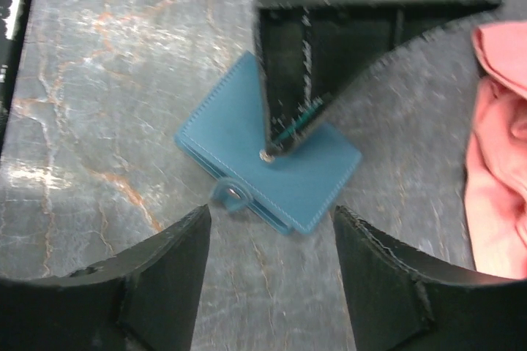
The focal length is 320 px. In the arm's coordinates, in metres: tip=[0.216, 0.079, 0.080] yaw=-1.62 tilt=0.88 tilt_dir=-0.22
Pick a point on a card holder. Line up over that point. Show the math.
Card holder: at (288, 189)
Going straight down, the gripper lands at: (256, 201)
Offset right in the image ≈ 0.020 m
Offset up in the image ≈ 0.007 m
Image right, in the arm's axes = (cos(yaw), sin(yaw)) = (cos(-1.62), sin(-1.62)) = (-0.049, -0.999)
Image up, in the arm's axes = (-sin(yaw), cos(yaw)) = (0.999, -0.049)
Move = offset right × image right + offset up × image up = 0.020 × (-0.049, -0.999) + 0.007 × (0.999, -0.049) = (0.006, -0.020) m
Target = tip + move = (0.216, 0.079) + (0.006, -0.020) = (0.222, 0.059) m
Distance to move = √(0.006² + (-0.020)²) = 0.021 m
Lined up to begin with (within 0.02 m)? 0.021 ≥ 0.02, so no
